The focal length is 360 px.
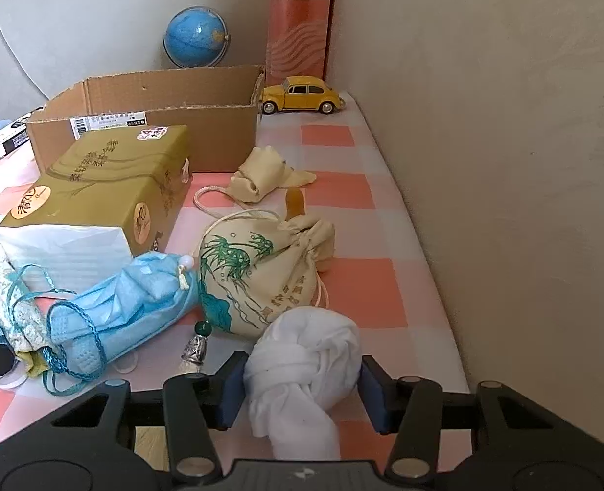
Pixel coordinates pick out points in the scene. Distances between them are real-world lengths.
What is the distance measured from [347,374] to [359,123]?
14.44 inches

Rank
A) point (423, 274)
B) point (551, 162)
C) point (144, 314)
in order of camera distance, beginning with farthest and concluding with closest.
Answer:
point (423, 274)
point (144, 314)
point (551, 162)

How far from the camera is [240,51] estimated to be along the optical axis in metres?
1.157

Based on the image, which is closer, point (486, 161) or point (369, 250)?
point (486, 161)

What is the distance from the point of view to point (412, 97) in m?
0.293

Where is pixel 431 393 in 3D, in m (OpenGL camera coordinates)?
(0.033, -0.037, -0.083)

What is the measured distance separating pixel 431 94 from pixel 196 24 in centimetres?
95.9

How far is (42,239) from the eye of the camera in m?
0.165

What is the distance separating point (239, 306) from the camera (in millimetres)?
166

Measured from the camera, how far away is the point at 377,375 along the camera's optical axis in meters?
0.110

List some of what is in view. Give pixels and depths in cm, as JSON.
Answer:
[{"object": "cream bamboo-print pouch", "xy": [247, 274], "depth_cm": 17.4}, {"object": "small cream cloth", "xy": [263, 176], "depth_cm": 26.8}, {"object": "yellow toy car", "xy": [302, 95], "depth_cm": 43.8}, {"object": "globe", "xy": [194, 39], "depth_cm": 93.9}, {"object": "knotted white cloth", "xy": [307, 358], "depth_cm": 12.2}]

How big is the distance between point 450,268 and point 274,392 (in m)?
0.150

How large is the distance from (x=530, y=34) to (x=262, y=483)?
0.200 meters

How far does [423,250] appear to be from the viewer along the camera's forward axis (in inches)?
10.26

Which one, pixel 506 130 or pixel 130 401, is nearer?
pixel 130 401

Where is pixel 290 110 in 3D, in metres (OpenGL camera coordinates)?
(-0.015, 0.176, -0.452)

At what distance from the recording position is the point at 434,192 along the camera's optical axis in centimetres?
24.8

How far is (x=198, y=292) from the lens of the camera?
164mm
